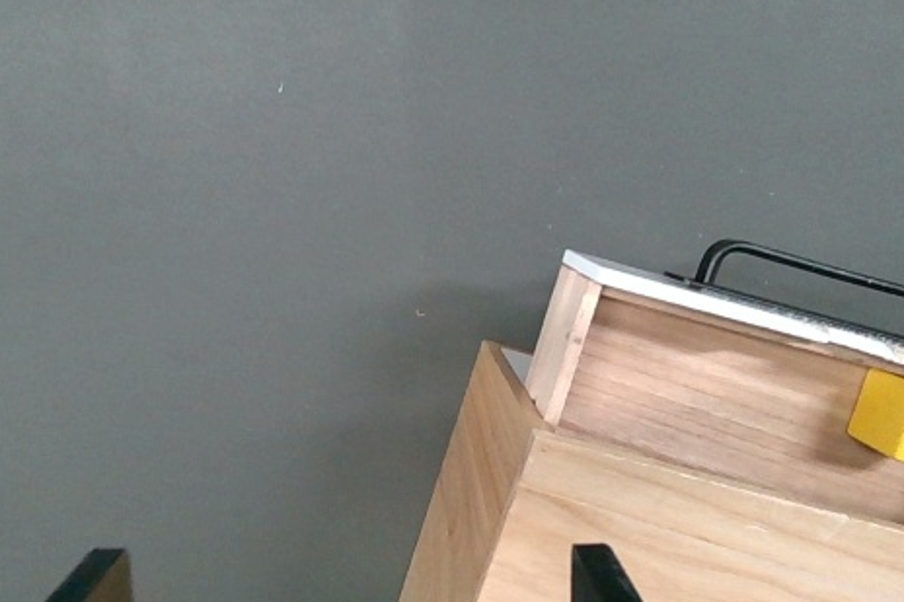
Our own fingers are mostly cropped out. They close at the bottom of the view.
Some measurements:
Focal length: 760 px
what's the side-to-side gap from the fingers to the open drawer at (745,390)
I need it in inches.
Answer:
9 in right
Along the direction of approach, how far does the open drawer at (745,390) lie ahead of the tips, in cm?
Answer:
approx. 32 cm
